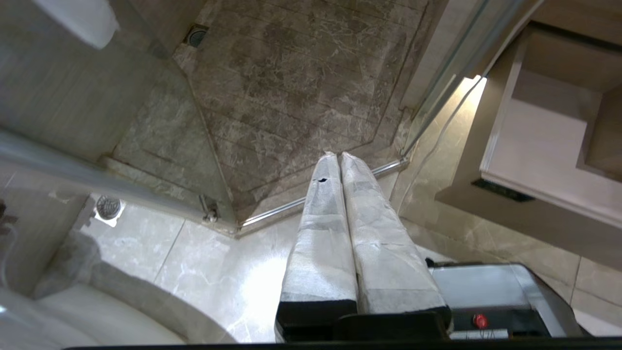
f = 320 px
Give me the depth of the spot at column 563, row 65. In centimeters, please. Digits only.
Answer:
74.3
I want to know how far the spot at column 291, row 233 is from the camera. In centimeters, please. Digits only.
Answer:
100.0
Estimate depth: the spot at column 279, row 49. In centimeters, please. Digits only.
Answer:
114.2
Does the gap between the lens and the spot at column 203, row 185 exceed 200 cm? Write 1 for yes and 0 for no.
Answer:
0
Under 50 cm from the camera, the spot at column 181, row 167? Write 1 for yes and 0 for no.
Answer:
0
